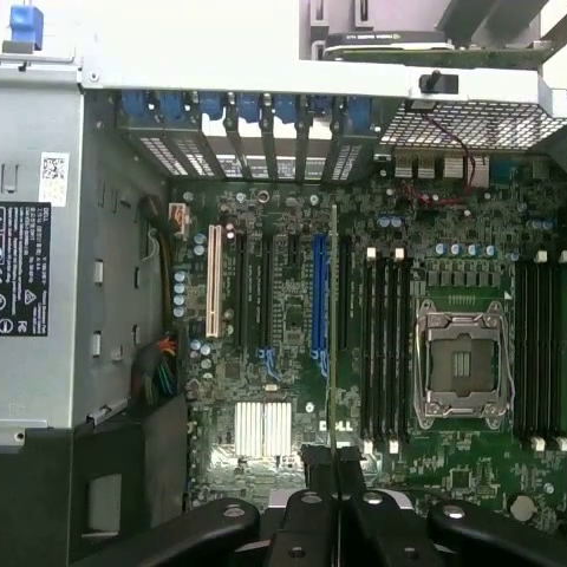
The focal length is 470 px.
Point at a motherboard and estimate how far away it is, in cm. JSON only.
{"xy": [393, 360], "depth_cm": 37.0}
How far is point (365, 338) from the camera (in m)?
0.367
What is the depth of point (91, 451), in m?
0.226
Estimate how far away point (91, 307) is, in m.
0.240
